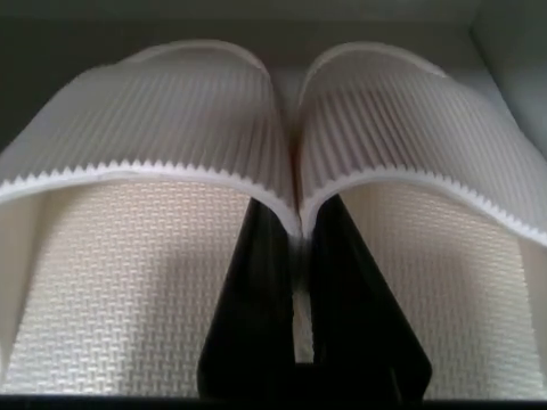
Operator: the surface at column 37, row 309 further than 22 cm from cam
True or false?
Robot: False
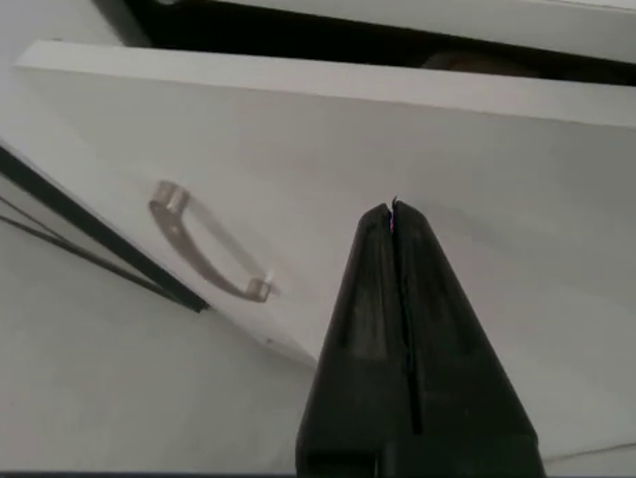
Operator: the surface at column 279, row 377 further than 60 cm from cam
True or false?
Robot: True
